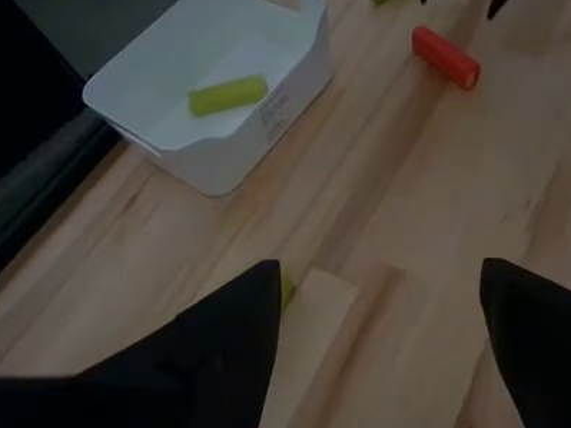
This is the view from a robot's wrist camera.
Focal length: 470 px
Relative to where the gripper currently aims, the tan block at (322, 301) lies 0.02 m left and 0.13 m down.
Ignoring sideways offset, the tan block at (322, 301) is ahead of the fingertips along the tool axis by 0.20 m.
